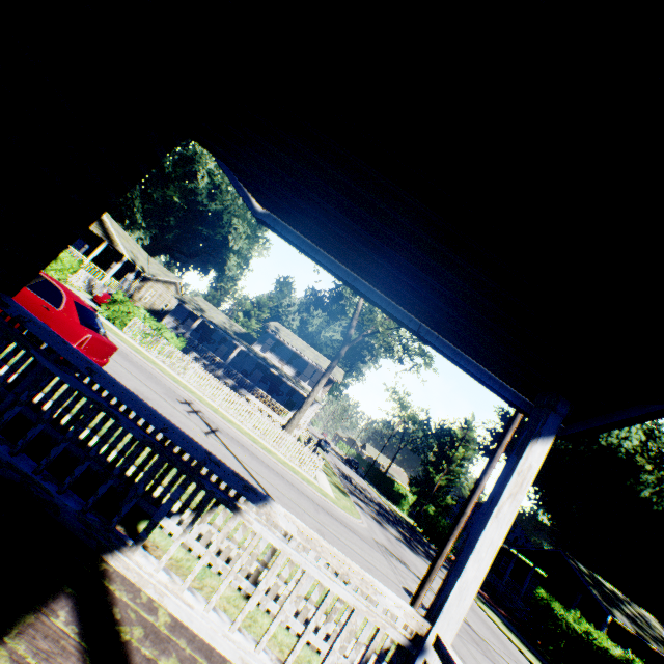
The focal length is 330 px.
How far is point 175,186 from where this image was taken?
6406 centimetres

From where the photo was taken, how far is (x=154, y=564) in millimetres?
2783

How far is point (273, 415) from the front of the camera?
32.9 m

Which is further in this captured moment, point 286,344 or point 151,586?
point 286,344

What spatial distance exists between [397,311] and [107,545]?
3.49 m

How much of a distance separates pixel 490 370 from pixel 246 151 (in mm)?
3524

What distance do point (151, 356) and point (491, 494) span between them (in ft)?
68.5

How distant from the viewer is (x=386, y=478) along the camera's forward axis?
55.3 meters

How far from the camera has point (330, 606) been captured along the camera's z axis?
6.77 meters

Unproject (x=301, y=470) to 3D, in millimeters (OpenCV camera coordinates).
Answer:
(-1808, 8181, 19609)

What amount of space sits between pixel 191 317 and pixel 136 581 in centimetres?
3939

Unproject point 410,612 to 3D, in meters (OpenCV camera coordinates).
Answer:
(0.67, 2.40, 2.83)

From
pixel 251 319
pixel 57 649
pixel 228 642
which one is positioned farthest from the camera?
pixel 251 319

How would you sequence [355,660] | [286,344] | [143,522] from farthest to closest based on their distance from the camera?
[286,344]
[355,660]
[143,522]

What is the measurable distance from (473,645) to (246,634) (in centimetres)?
1327

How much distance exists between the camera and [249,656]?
104 inches

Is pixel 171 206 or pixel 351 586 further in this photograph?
pixel 171 206

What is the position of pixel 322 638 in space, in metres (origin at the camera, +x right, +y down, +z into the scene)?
(-0.15, 4.74, 5.14)

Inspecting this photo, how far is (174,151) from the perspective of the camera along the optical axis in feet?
211

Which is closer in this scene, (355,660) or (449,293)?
(449,293)

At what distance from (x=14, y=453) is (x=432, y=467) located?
54759 millimetres

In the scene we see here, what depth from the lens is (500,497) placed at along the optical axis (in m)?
3.08

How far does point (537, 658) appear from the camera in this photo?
1700 cm
